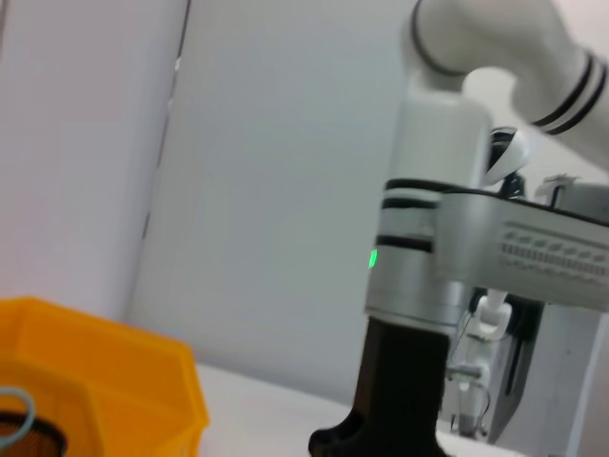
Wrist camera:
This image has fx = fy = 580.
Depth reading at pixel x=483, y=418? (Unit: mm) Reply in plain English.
1967mm or so.
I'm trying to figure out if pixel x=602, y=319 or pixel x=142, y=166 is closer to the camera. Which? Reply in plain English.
Going with pixel x=142, y=166.
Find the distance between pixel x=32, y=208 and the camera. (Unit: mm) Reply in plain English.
Close to 606mm.
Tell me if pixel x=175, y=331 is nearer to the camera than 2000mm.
Yes.
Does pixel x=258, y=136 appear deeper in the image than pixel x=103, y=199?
Yes.
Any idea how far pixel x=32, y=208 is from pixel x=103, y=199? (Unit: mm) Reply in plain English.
Best guess: 152mm.
